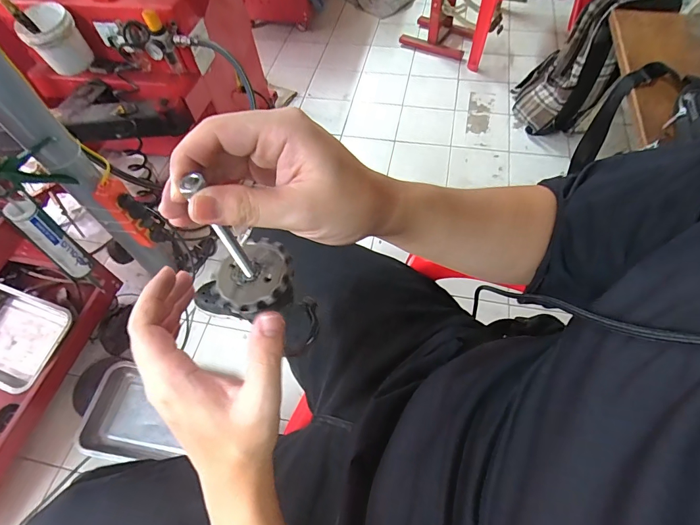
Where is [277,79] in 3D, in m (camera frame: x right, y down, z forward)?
(-0.312, -0.794, 1.696)

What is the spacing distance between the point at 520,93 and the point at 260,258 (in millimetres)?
1543

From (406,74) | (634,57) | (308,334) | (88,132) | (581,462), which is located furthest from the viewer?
(406,74)

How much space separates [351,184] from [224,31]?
1.561 m

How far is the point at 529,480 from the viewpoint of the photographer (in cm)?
19.8

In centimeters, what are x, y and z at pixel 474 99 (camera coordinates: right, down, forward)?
(51.0, -66.5, 157.4)

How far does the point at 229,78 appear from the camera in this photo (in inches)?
51.89

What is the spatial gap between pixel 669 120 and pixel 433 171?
76.2 cm

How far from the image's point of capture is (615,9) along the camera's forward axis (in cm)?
107.8

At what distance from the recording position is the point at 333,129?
5.057 ft

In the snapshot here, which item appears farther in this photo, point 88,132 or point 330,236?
point 88,132

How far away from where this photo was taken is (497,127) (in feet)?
4.906

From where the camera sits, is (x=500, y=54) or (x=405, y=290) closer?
(x=405, y=290)

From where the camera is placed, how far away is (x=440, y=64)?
1708 millimetres

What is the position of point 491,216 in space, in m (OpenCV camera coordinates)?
(0.112, -0.036, 0.302)

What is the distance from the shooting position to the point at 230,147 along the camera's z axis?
0.194 metres

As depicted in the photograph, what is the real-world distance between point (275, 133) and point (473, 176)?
124.8 centimetres

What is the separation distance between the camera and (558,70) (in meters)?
1.250

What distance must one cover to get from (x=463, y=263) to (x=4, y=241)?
51.20 inches

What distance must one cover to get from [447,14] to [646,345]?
1.911 m

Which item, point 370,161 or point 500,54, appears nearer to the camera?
point 370,161

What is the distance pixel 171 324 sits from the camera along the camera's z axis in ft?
0.911

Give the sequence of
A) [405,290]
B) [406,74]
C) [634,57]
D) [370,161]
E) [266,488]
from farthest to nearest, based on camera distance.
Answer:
[406,74]
[370,161]
[634,57]
[405,290]
[266,488]
